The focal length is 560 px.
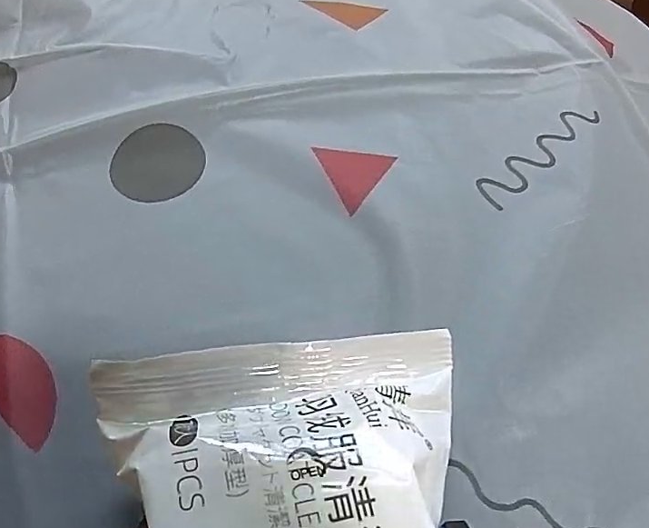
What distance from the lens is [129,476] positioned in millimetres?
104

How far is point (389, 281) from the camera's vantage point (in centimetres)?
16.1

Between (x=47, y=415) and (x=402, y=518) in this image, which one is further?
(x=47, y=415)

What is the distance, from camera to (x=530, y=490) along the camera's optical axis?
13.2cm

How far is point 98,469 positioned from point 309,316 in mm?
69

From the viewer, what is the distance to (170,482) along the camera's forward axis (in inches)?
3.88

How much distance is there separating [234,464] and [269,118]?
0.414 ft

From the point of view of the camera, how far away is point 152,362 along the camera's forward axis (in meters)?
0.11

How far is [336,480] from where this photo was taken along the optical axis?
0.10m

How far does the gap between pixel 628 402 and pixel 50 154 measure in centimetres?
20.4

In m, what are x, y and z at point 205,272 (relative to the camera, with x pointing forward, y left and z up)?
(0.156, 0.033, -0.002)

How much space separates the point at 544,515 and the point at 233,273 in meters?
0.11

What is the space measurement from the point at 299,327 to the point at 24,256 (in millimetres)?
87

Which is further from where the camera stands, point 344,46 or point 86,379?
point 344,46

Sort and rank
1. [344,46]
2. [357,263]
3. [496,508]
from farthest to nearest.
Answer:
[344,46], [357,263], [496,508]

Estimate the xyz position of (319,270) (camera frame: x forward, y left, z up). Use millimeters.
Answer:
(160, 2, -2)

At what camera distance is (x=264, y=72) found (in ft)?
0.66

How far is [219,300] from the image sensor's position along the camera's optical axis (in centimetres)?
15.2

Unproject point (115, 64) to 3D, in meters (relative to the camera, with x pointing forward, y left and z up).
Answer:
(0.199, 0.079, 0.082)

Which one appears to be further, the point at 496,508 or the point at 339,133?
the point at 339,133

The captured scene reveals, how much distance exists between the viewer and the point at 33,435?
0.13 metres

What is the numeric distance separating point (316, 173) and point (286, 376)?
0.271 ft

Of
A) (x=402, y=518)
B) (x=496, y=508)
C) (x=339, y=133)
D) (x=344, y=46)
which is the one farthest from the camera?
(x=344, y=46)
